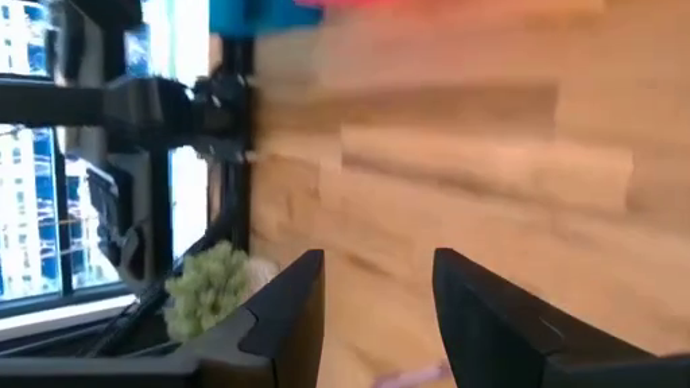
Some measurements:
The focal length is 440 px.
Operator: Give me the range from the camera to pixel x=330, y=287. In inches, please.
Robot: 20.0 in.
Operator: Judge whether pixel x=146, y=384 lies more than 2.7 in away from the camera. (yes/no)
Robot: No.
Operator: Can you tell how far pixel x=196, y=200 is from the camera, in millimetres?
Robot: 865 mm.
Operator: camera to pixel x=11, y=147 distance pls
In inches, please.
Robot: 113.8 in.
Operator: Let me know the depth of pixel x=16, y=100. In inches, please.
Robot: 18.6 in.
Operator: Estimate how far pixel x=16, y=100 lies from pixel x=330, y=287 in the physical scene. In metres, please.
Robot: 0.407 m.
